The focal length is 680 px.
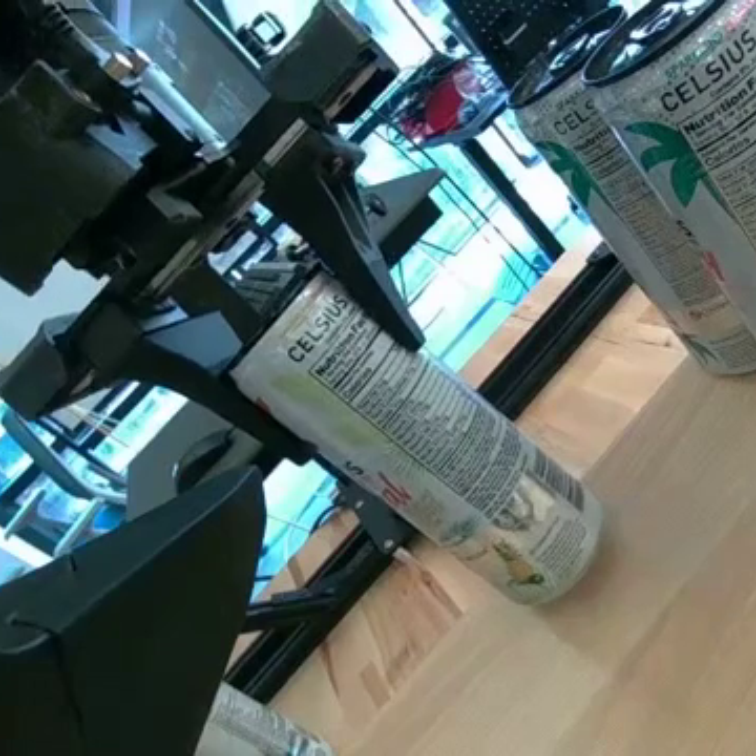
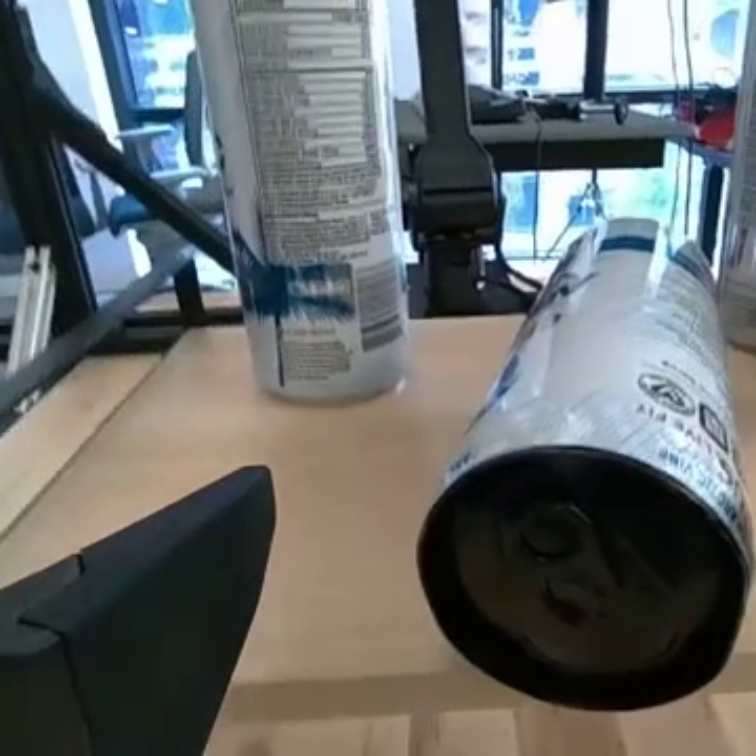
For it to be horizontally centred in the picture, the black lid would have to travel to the left.
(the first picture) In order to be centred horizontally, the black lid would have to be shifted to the left.
